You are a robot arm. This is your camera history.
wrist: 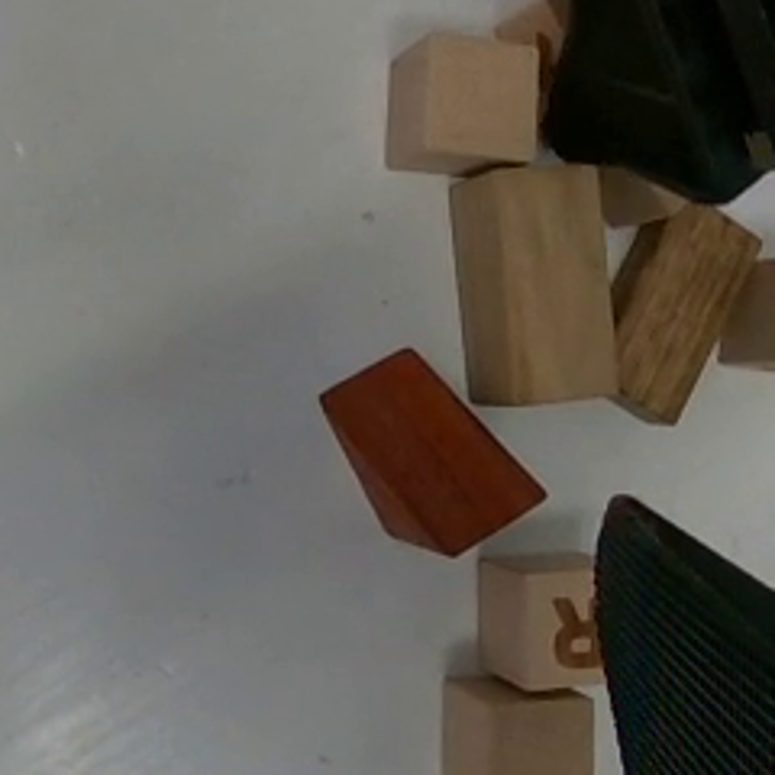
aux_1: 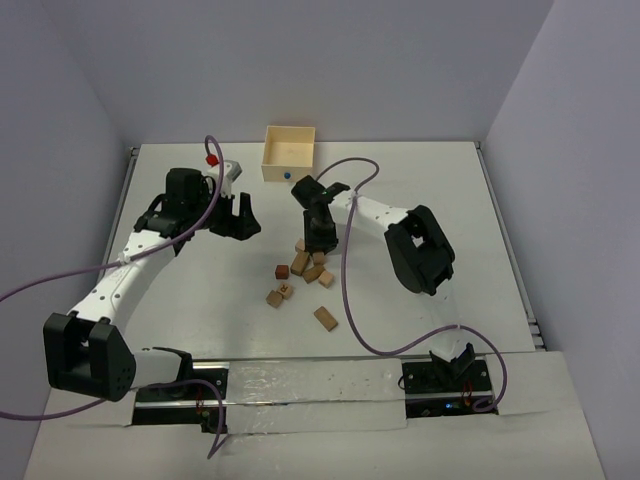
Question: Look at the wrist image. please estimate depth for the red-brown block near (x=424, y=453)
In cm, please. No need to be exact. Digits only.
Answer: 31

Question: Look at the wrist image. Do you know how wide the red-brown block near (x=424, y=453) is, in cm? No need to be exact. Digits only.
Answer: 3

